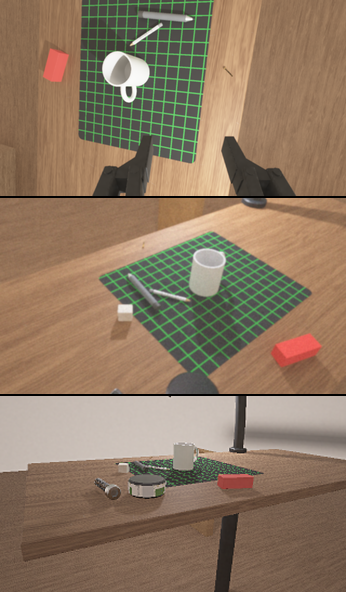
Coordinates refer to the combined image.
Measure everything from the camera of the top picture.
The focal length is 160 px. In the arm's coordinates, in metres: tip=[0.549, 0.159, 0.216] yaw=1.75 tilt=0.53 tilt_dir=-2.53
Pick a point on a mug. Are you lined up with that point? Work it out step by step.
Mug: pixel (122, 72)
Spot straight below the gripper: (205, 103)
Error right in the image: about -0.206 m
Error up in the image: about 0.073 m
Image right, in the arm's axes = (cos(yaw), sin(yaw)) = (cos(1.75), sin(1.75)) = (-0.178, 0.984)
Image up, in the arm's axes = (-sin(yaw), cos(yaw)) = (-0.984, -0.178)
Move = error right * image right + error up * image up = -0.206 * (-0.178, 0.984) + 0.073 * (-0.984, -0.178) = (-0.035, -0.216) m
Target = tip + move = (0.549, 0.159) + (-0.035, -0.216) = (0.514, -0.057) m
Length of the move = sqrt((-0.035)^2 + (-0.216)^2) = 0.219 m
Lined up (within 0.02 m)? 0.219 >= 0.02, so no
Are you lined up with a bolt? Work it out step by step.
Bolt: pixel (227, 71)
Spot straight below the gripper: (205, 103)
Error right in the image: about 0.046 m
Error up in the image: about 0.072 m
Image right, in the arm's axes = (cos(yaw), sin(yaw)) = (cos(1.75), sin(1.75)) = (-0.178, 0.984)
Image up, in the arm's axes = (-sin(yaw), cos(yaw)) = (-0.984, -0.178)
Move = error right * image right + error up * image up = 0.046 * (-0.178, 0.984) + 0.072 * (-0.984, -0.178) = (-0.079, 0.032) m
Target = tip + move = (0.549, 0.159) + (-0.079, 0.032) = (0.470, 0.191) m
Length of the move = sqrt((-0.079)^2 + 0.032^2) = 0.085 m
Lined up (within 0.02 m)? 0.085 >= 0.02, so no
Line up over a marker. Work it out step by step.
Marker: pixel (164, 16)
Spot straight below the gripper: (205, 103)
Error right in the image: about -0.094 m
Error up in the image: about 0.197 m
Image right, in the arm's axes = (cos(yaw), sin(yaw)) = (cos(1.75), sin(1.75)) = (-0.178, 0.984)
Image up, in the arm's axes = (-sin(yaw), cos(yaw)) = (-0.984, -0.178)
Move = error right * image right + error up * image up = -0.094 * (-0.178, 0.984) + 0.197 * (-0.984, -0.178) = (-0.177, -0.128) m
Target = tip + move = (0.549, 0.159) + (-0.177, -0.128) = (0.372, 0.031) m
Length of the move = sqrt((-0.177)^2 + (-0.128)^2) = 0.218 m
Lined up before moving (within 0.02 m)? 0.218 >= 0.02, so no
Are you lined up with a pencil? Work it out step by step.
Pencil: pixel (147, 34)
Spot straight below the gripper: (205, 103)
Error right in the image: about -0.141 m
Error up in the image: about 0.164 m
Image right, in the arm's axes = (cos(yaw), sin(yaw)) = (cos(1.75), sin(1.75)) = (-0.178, 0.984)
Image up, in the arm's axes = (-sin(yaw), cos(yaw)) = (-0.984, -0.178)
Move = error right * image right + error up * image up = -0.141 * (-0.178, 0.984) + 0.164 * (-0.984, -0.178) = (-0.136, -0.168) m
Target = tip + move = (0.549, 0.159) + (-0.136, -0.168) = (0.413, -0.009) m
Length of the move = sqrt((-0.136)^2 + (-0.168)^2) = 0.216 m
Lined up (within 0.02 m)? 0.216 >= 0.02, so no
